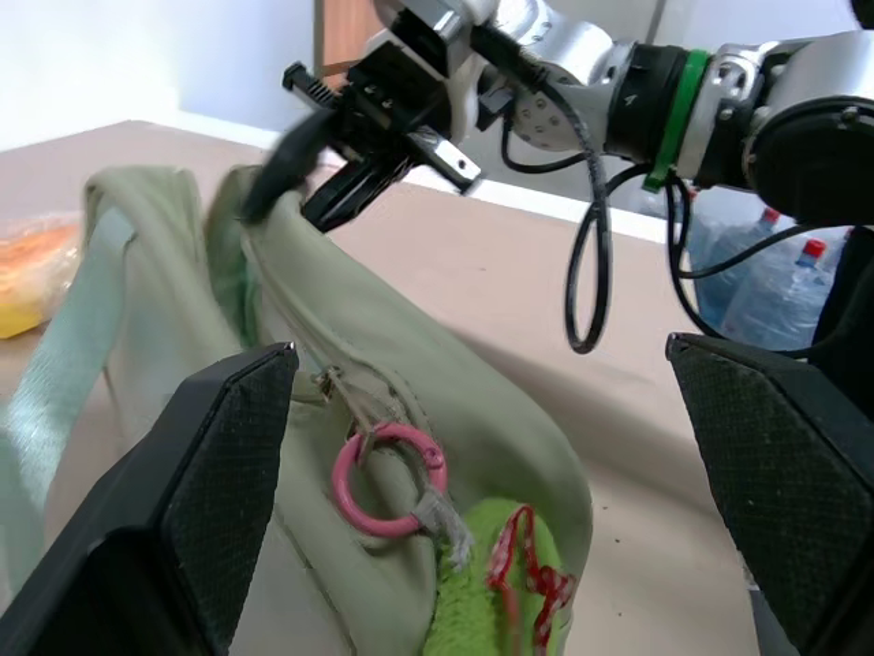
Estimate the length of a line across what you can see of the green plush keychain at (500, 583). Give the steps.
Actual size: about 3.8 cm
Endpoints: (439, 572), (572, 596)
Apparent size = sqrt((572 - 439)^2 + (596 - 572)^2) = 135 px
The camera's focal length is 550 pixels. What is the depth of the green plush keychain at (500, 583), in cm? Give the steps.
Distance from the camera = focal length * actual size / apparent size = 550 * 3.8 / 135 = 15.5 cm
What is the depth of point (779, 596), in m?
0.07
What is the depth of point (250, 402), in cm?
8.1
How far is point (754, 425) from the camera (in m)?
0.08
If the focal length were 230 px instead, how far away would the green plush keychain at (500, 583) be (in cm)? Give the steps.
Distance from the camera = focal length * actual size / apparent size = 230 * 3.8 / 135 = 6.5 cm
